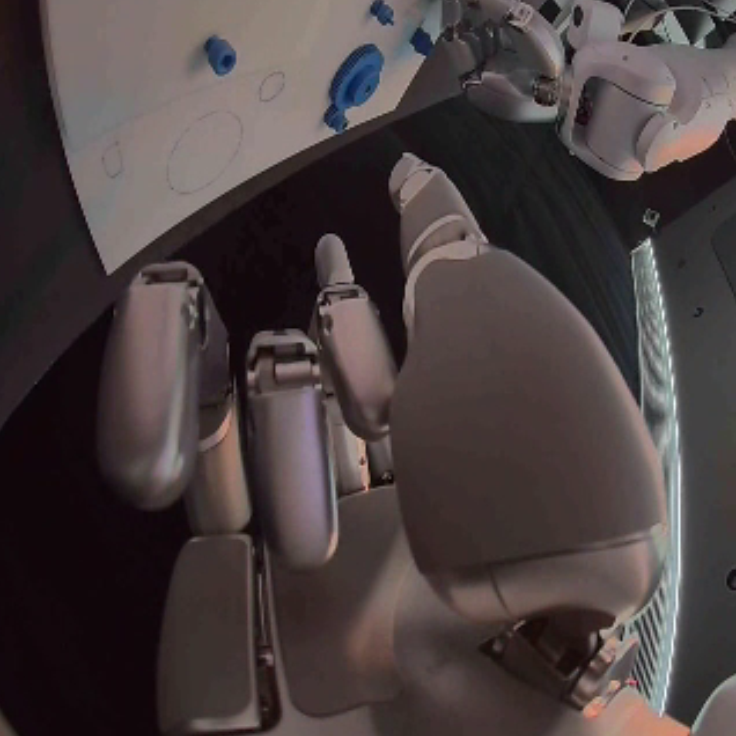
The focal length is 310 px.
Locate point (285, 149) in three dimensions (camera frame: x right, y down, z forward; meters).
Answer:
(-0.085, -0.164, 0.267)

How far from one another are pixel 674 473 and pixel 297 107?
1753 mm

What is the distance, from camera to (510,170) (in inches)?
46.08

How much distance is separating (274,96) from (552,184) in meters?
1.734

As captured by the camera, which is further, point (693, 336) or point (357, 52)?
point (693, 336)

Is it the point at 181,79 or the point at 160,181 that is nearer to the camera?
the point at 181,79

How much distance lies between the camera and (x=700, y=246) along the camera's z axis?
130.6cm

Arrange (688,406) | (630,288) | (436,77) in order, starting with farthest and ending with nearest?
(630,288), (688,406), (436,77)

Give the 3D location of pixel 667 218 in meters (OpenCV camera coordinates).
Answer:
(2.487, -0.910, 1.675)

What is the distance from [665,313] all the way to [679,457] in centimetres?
89.9

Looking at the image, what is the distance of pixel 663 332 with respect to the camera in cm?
138.4

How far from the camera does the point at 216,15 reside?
99mm

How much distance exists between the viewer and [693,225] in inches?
56.11

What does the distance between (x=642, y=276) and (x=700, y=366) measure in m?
0.982

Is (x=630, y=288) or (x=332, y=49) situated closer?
(x=332, y=49)

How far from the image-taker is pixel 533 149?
1.386m

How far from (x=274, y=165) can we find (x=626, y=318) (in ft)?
7.159

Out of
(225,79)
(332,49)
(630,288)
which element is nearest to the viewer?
(225,79)

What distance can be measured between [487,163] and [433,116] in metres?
0.282

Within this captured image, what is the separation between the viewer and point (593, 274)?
1.406 meters

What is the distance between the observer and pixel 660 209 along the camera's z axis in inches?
66.25

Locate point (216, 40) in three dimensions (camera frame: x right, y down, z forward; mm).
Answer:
(-80, -120, 108)

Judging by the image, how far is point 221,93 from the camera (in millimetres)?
155
